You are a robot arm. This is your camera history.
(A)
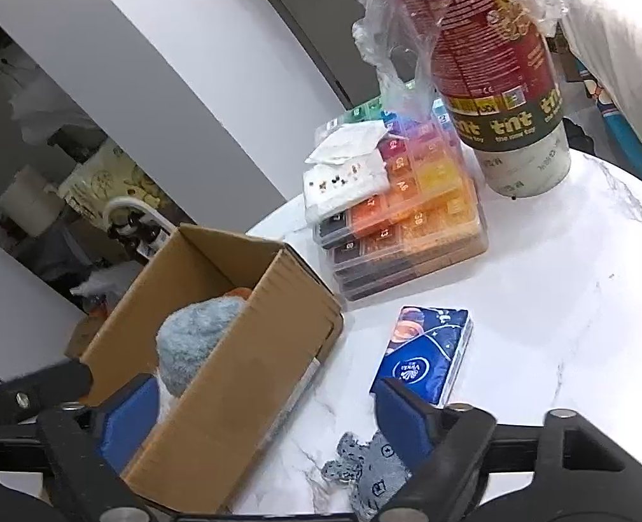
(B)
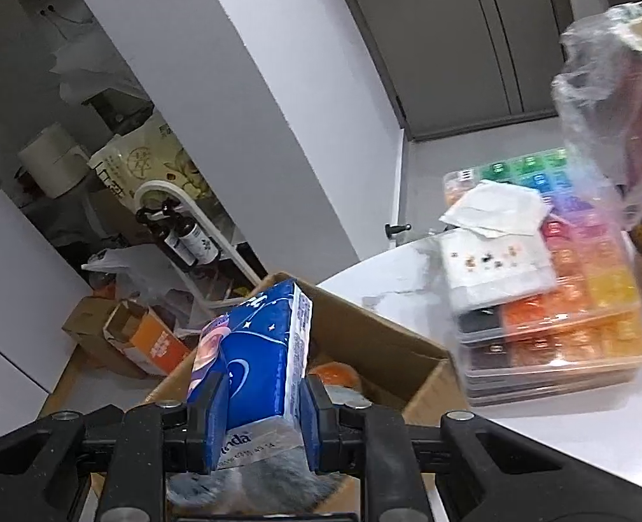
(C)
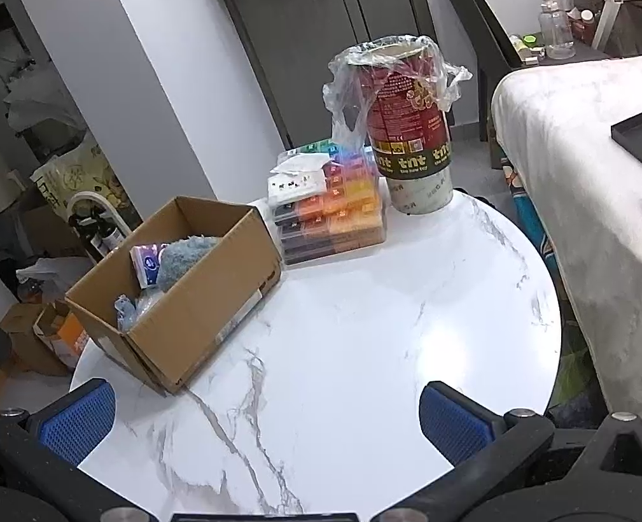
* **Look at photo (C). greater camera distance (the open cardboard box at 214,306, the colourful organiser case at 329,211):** The colourful organiser case.
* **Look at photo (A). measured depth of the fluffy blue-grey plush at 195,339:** 313 millimeters.
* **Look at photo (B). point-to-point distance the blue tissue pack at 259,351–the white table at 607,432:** 250 millimeters.
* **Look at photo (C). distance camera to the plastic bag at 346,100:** 514 millimeters.
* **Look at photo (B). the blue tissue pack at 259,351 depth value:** 149 millimeters.
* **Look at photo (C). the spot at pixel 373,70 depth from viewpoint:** 474 millimeters.
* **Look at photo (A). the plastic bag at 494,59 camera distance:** 284 millimeters.
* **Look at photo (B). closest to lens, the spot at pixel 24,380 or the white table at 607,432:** The white table at 607,432.
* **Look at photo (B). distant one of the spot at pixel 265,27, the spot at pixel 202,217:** The spot at pixel 202,217.
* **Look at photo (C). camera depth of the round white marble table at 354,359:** 445 millimeters.
